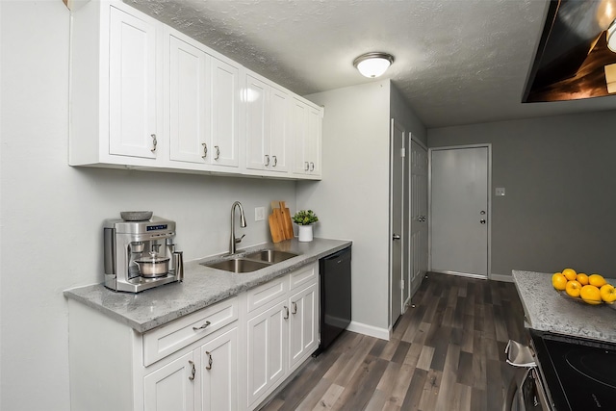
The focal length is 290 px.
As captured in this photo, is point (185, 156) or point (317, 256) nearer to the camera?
point (185, 156)

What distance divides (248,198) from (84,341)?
150 centimetres

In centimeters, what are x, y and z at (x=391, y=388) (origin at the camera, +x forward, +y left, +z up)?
(204, -58, -128)

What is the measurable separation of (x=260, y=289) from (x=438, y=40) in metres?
2.05

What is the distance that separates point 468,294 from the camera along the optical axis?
3.89 m

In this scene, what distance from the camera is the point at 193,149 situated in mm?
1696

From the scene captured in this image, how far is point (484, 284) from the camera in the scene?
4.27 meters

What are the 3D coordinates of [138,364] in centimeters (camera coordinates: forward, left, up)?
(114, 66, -62)

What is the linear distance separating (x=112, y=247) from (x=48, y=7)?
46.8 inches

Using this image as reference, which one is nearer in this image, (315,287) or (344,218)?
(315,287)

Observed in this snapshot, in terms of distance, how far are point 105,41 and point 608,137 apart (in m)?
5.42

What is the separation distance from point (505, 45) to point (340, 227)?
1.96 m

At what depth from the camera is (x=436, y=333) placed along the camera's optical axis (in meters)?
2.83

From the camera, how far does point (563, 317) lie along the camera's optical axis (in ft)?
3.34

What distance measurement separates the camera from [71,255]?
1.48 metres

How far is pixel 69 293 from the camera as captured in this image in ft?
4.67

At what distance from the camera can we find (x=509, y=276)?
14.2ft

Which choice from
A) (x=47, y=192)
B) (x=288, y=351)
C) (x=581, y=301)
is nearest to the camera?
(x=581, y=301)

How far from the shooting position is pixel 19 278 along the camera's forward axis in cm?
132

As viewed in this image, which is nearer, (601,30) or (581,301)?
(601,30)

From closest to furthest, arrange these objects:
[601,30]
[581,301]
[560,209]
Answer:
1. [601,30]
2. [581,301]
3. [560,209]

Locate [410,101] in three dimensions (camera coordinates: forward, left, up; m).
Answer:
(3.39, -1.19, 1.21)

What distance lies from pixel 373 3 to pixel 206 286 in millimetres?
1783
